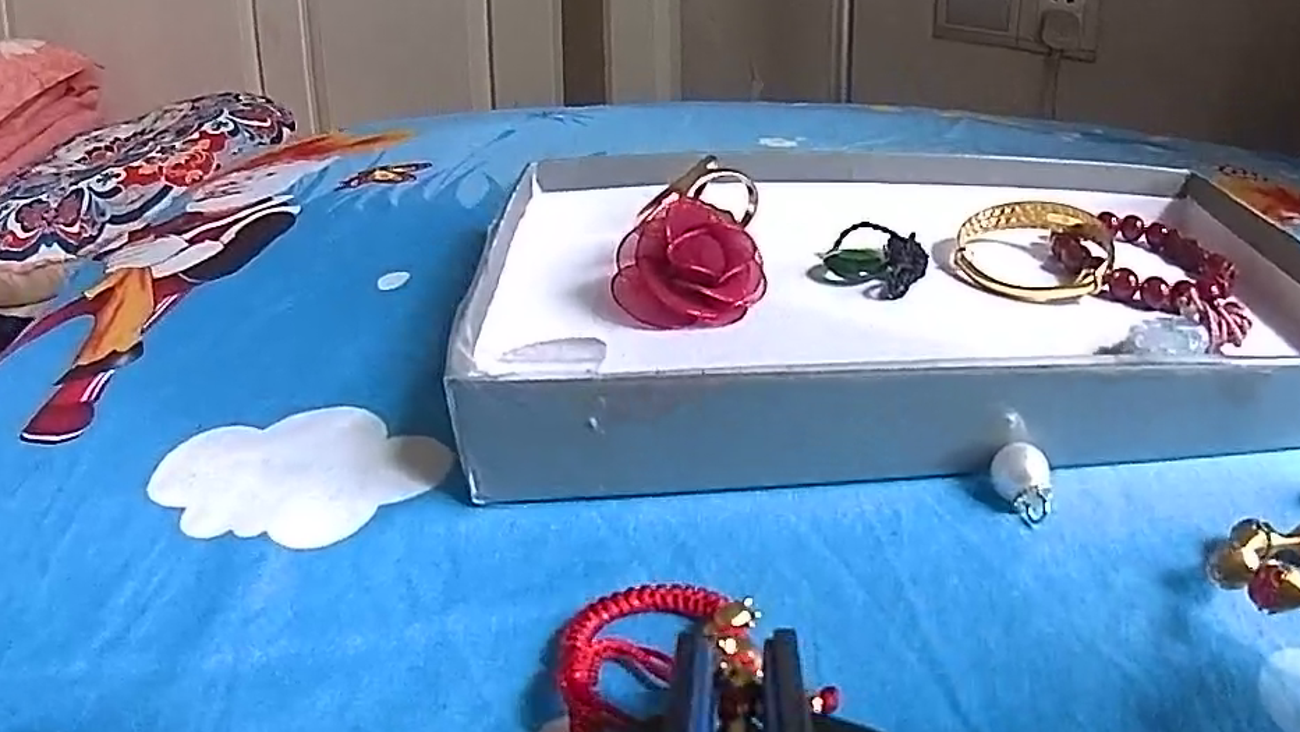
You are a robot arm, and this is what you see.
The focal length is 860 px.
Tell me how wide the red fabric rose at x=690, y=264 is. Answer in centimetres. approximately 4.4cm
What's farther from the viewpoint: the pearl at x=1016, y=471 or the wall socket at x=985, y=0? the wall socket
